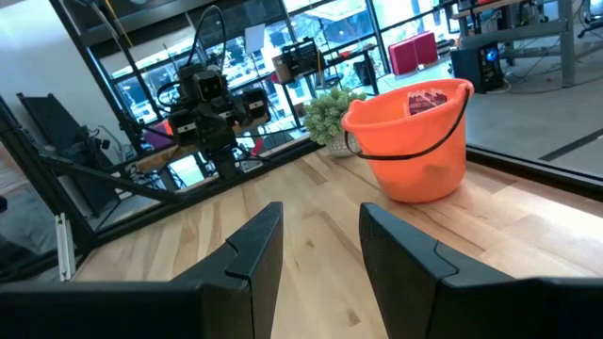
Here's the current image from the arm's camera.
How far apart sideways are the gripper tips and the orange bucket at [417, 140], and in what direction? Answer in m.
right 0.122 meters

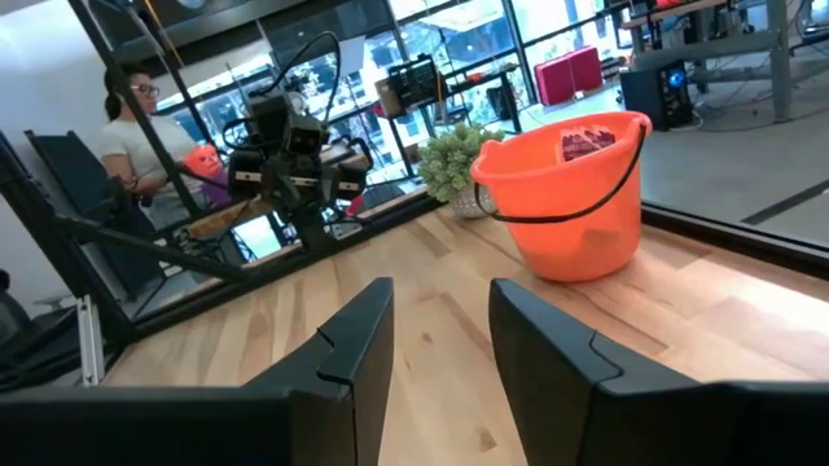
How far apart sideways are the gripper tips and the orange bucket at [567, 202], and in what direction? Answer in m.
right 0.118 meters

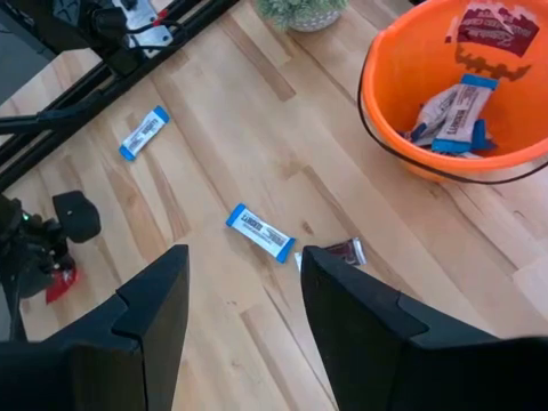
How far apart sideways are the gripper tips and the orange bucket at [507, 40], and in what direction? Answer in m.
right 0.258 meters

